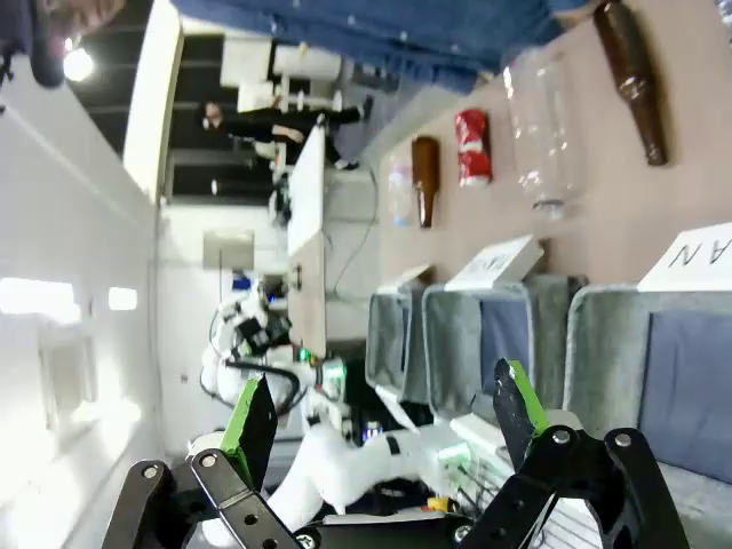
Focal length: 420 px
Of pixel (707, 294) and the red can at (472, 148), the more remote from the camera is the red can at (472, 148).
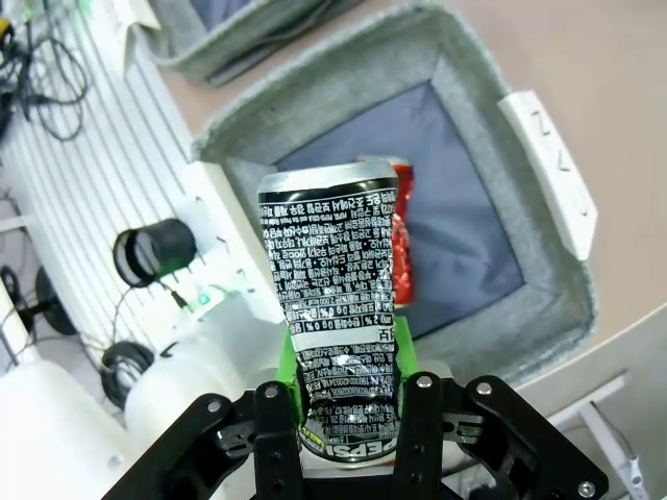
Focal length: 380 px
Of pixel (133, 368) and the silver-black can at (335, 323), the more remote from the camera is pixel (133, 368).
